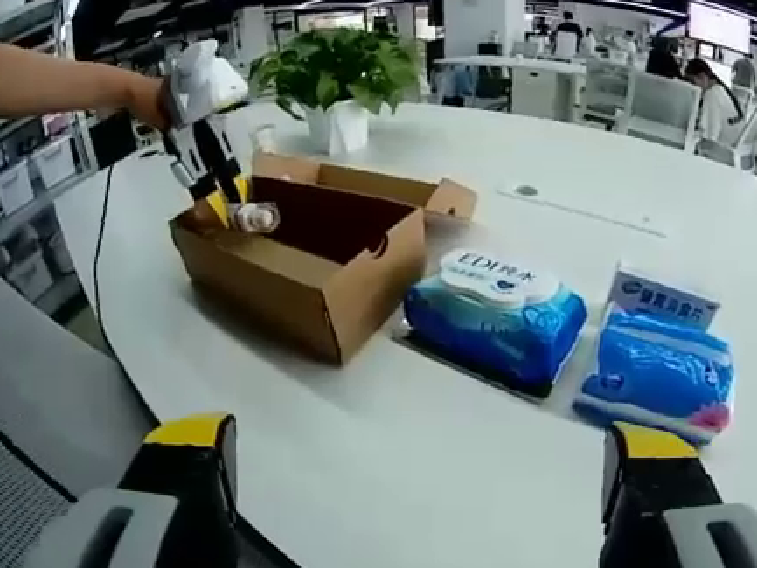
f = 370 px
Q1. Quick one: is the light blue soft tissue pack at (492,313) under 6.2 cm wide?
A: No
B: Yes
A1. A

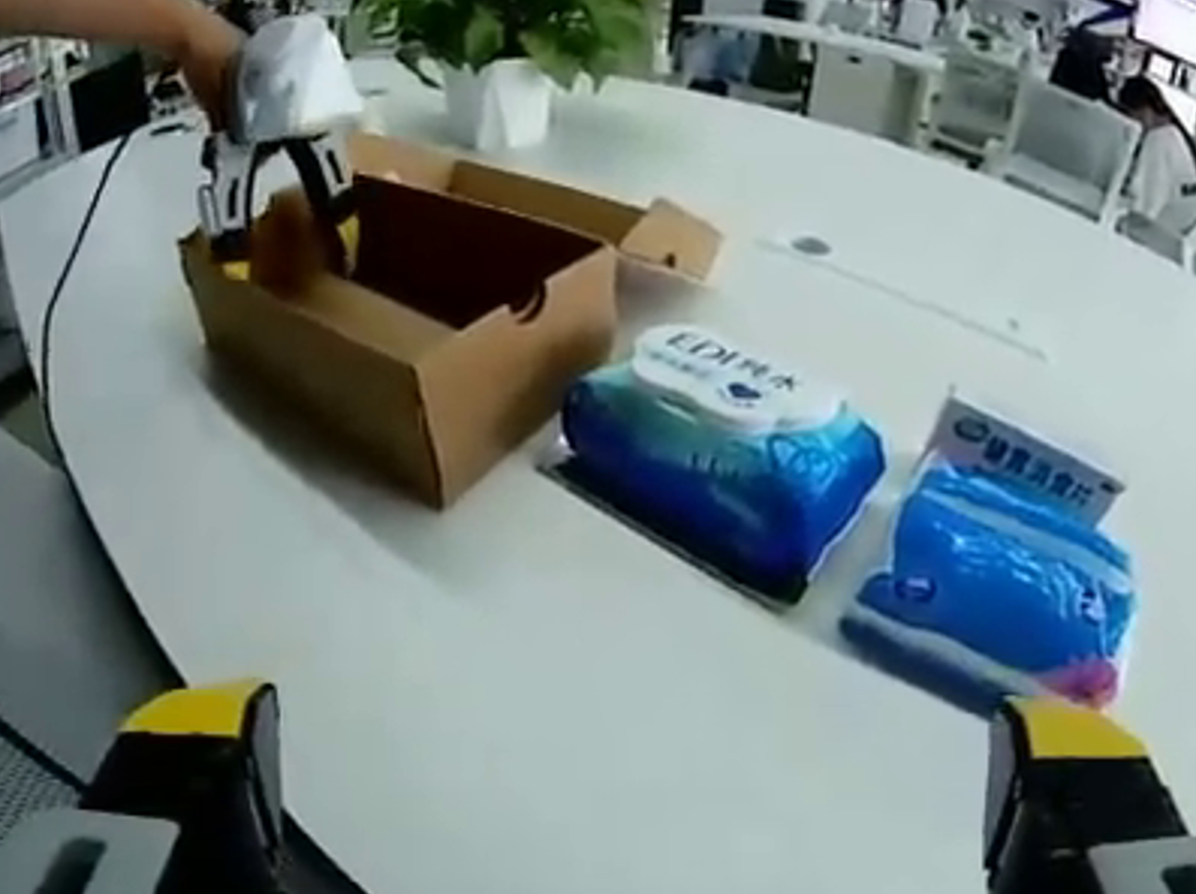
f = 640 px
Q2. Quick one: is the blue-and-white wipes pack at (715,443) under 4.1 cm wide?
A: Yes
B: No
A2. B

